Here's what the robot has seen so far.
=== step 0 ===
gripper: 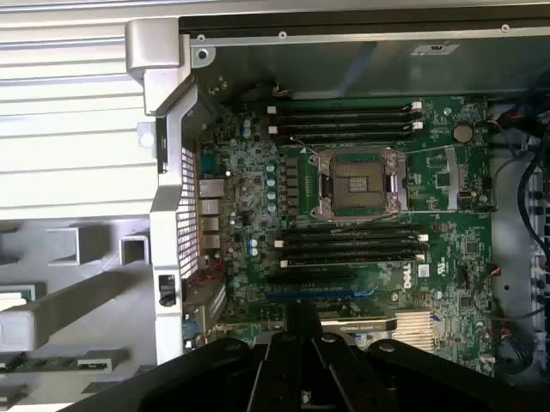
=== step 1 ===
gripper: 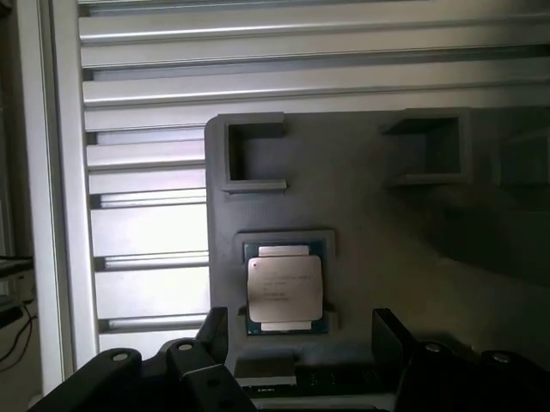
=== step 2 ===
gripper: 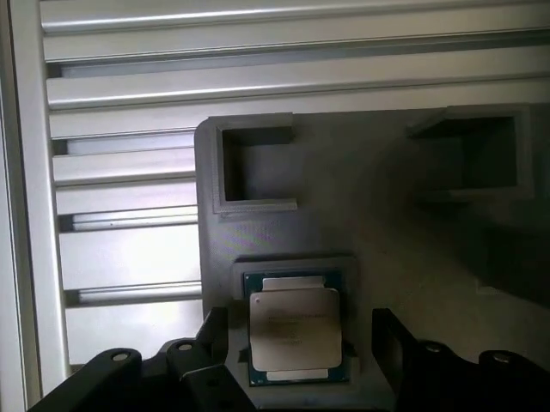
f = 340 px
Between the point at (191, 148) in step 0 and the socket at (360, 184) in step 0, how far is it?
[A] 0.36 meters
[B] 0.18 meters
B
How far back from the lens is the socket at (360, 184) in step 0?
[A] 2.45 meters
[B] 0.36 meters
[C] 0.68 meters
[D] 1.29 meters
B
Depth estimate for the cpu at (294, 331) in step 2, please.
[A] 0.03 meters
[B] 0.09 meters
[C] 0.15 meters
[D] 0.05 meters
C
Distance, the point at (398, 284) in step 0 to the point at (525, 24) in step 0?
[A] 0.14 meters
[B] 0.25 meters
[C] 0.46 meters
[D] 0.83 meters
B
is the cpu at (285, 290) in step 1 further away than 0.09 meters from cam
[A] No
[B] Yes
B
